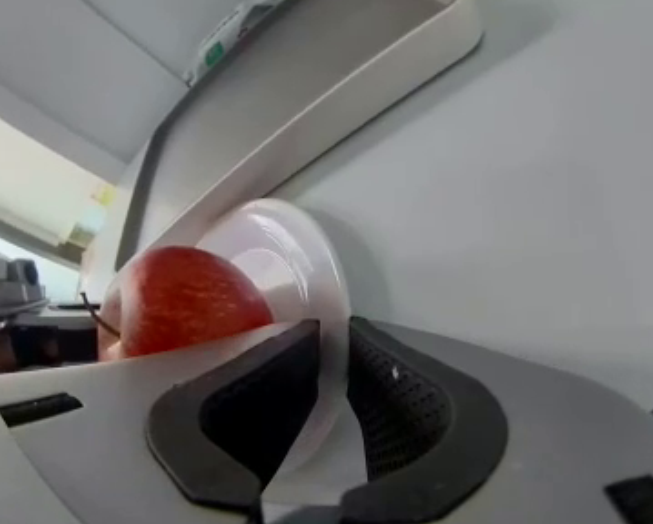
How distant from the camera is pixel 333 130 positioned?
0.14 meters

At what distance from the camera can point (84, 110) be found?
0.47 metres

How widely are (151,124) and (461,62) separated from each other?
0.72 m

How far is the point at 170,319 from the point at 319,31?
0.25 m

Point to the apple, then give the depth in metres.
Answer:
(193, 301), 0.118 metres

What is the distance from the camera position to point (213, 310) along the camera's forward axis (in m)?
0.12

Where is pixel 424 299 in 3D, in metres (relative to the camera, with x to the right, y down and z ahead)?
(0.039, 0.016, 0.109)

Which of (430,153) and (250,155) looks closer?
(430,153)

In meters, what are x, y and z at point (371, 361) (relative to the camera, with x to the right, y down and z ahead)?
(0.016, 0.036, 0.100)

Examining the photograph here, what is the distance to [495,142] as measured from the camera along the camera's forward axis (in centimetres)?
10.2

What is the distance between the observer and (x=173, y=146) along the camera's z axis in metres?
0.32

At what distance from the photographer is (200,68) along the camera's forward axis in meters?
0.30

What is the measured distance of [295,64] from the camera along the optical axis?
0.646 ft

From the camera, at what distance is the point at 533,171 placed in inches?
3.56

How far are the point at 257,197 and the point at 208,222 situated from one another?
4.3 cm

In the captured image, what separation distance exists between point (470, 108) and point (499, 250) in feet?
0.24

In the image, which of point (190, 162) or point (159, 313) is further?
point (190, 162)

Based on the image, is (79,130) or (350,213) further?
(79,130)
